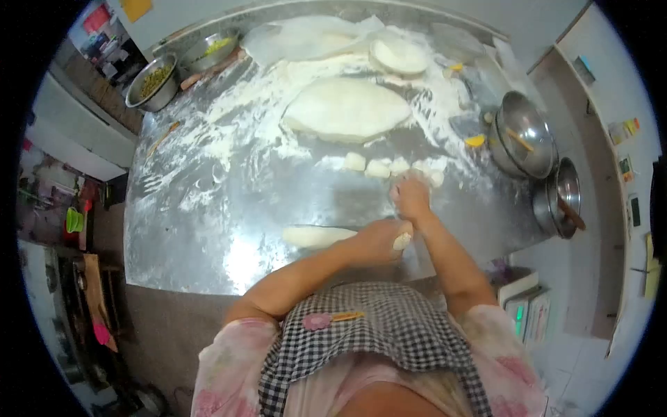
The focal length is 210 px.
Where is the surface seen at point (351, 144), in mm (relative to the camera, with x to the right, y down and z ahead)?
(26, -178, 562)

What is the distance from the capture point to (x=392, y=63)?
56.5 cm

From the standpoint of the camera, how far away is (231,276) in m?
0.485

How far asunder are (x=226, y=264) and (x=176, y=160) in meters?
0.386

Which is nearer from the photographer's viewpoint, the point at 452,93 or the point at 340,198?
the point at 340,198

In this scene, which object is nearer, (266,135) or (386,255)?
(386,255)

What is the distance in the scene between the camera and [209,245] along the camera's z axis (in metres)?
0.490

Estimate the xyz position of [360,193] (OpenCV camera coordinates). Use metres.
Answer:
(0.049, -0.041, 0.545)

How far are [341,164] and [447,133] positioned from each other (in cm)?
35.7

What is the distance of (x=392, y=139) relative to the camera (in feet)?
1.870

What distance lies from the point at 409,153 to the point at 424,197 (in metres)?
0.172

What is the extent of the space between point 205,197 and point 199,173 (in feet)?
0.279

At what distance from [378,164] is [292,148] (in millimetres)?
231

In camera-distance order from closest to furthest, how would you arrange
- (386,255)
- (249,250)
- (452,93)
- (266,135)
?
(386,255) < (249,250) < (266,135) < (452,93)

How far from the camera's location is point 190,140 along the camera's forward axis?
0.541 metres

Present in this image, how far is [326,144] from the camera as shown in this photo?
0.557 meters

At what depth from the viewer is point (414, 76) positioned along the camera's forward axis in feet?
2.020

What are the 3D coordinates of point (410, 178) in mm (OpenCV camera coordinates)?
(156, -72, 469)

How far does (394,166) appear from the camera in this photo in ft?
1.766

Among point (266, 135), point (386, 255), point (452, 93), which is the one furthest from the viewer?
point (452, 93)

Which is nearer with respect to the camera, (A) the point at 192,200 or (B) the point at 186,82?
(A) the point at 192,200

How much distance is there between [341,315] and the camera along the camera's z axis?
9.98 inches

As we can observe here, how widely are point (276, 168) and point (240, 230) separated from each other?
186 millimetres
